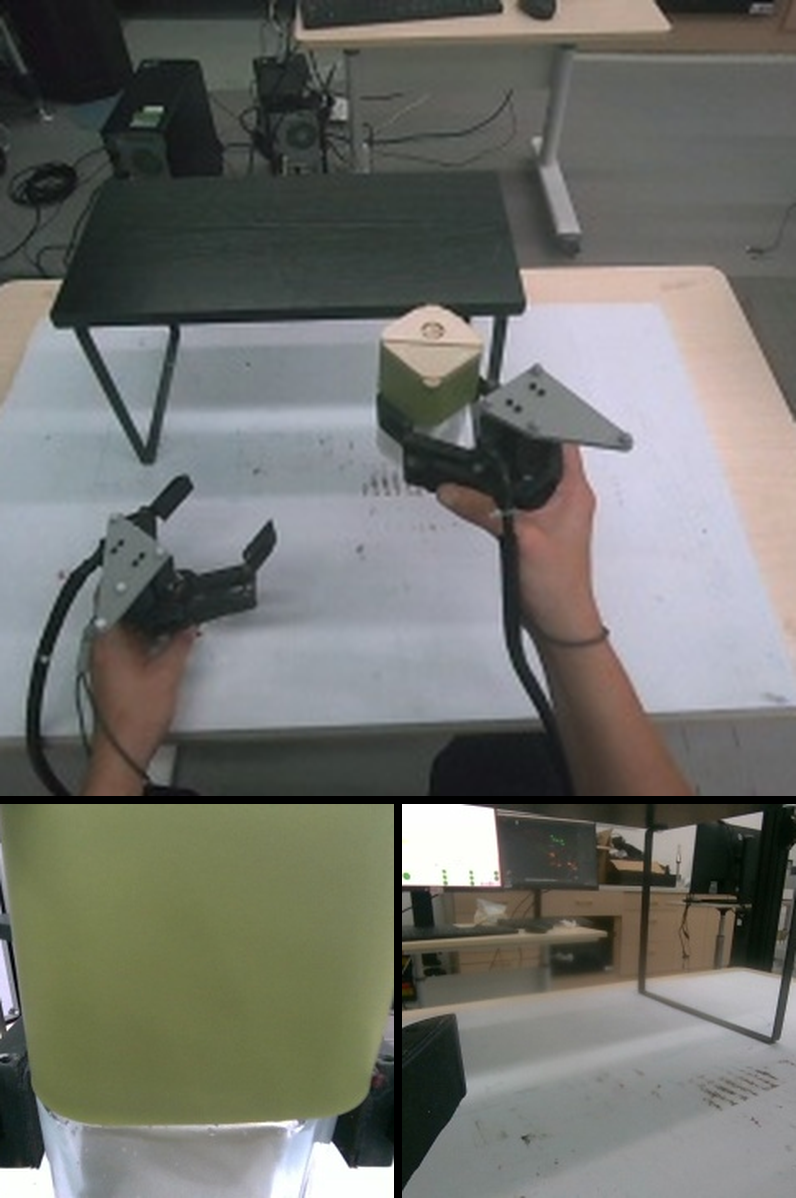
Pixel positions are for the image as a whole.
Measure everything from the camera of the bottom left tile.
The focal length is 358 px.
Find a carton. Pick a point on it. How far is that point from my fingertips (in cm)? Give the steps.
Where the fingertips would meet: pixel (175, 1020), depth ≈ 11.2 cm
Carton: pixel (210, 959), depth ≈ 5.2 cm
Ahead = object depth − fingertip depth = 5.2 − 11.2 = -6.0 cm
Right of the fingertips ≈ 0.0 cm
Down from the fingertips ≈ -1.2 cm
Distance = √(ahead² + right² + down²) = √((-6.0)² + 0.0² + (-1.2)²) = 6.1 cm
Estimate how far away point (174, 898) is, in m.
0.05
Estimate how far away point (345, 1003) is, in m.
0.05
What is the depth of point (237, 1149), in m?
0.06
